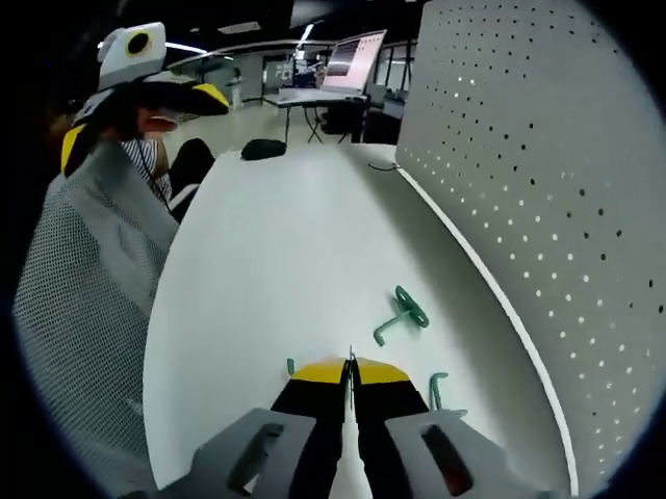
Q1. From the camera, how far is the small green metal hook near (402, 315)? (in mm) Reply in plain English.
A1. From the lens, the small green metal hook near (402, 315) is about 180 mm away.

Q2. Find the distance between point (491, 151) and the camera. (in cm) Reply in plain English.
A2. Looking through the camera, point (491, 151) is about 18.8 cm away.

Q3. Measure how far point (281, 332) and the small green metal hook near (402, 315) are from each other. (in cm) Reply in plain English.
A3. Straight-line distance, point (281, 332) to the small green metal hook near (402, 315): 10.2 cm.

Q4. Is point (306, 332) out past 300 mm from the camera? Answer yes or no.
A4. No

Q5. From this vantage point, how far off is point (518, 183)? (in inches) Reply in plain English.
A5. The range from the camera to point (518, 183) is 6.4 in.

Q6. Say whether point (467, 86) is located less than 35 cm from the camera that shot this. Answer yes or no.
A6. Yes

